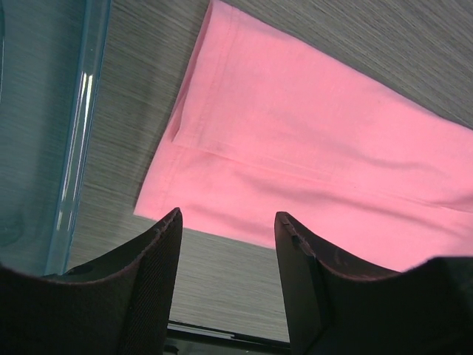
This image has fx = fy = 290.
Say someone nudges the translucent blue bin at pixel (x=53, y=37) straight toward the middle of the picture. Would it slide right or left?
Right
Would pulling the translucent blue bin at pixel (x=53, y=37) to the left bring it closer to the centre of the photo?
No
